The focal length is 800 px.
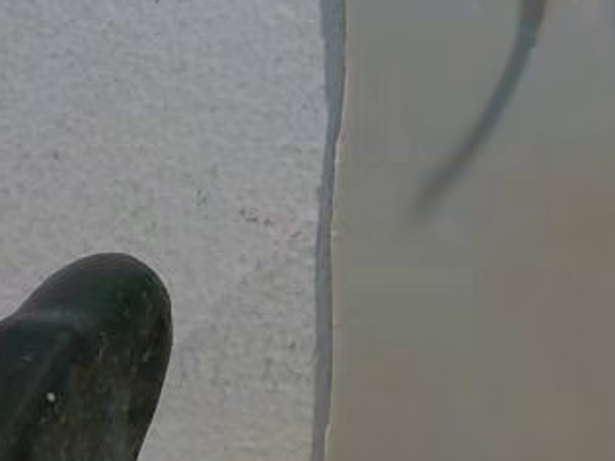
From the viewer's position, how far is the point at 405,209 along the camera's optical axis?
0.606 feet

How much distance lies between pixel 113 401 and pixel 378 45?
0.118 metres

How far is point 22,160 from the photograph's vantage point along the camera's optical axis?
18.4cm

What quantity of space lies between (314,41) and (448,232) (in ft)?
0.176

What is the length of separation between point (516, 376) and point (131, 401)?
0.129 m

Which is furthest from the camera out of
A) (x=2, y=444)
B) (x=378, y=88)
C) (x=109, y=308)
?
(x=378, y=88)

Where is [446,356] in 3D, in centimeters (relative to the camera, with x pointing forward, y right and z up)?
(19.2, 3.4, -3.1)

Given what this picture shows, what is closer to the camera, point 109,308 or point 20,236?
point 109,308

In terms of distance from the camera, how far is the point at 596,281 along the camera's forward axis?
0.187m

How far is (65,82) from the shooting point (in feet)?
0.592

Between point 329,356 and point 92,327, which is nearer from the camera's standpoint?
point 92,327

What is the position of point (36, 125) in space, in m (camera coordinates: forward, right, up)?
(0.182, -0.061, 0.024)

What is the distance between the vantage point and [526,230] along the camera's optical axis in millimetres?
185

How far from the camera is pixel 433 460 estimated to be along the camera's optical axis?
0.652ft

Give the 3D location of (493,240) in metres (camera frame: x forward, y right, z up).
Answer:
(0.186, 0.044, -0.002)

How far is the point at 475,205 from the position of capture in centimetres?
18.4

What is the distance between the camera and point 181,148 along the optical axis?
18.4 centimetres

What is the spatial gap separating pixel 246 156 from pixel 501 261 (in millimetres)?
65

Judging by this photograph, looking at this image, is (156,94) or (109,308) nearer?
(109,308)

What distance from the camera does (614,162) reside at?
18.2cm

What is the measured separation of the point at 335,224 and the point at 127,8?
0.219ft

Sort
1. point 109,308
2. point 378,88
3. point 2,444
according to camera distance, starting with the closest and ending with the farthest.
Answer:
1. point 2,444
2. point 109,308
3. point 378,88

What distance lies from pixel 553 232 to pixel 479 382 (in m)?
0.041
